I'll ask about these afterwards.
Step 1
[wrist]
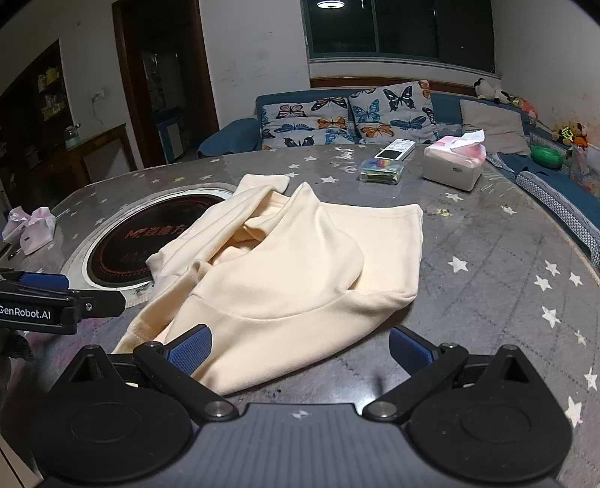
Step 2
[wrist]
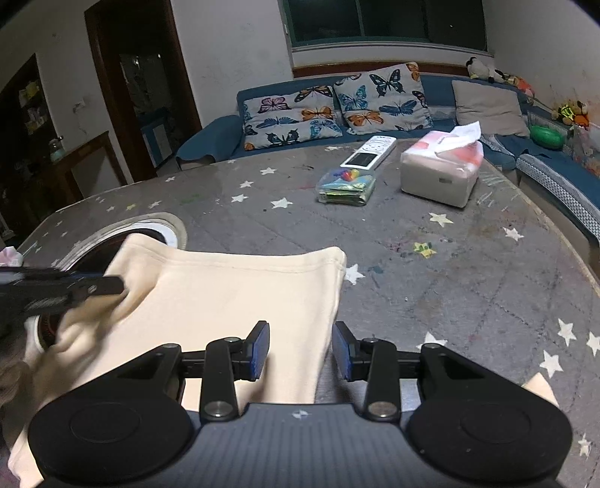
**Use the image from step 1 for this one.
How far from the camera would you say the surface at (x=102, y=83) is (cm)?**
172.3

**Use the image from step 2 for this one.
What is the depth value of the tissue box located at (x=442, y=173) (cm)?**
27.5

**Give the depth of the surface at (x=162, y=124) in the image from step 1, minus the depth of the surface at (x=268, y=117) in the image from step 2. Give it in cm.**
109.5

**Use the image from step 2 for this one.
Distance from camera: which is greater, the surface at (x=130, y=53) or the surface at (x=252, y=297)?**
surface at (x=130, y=53)

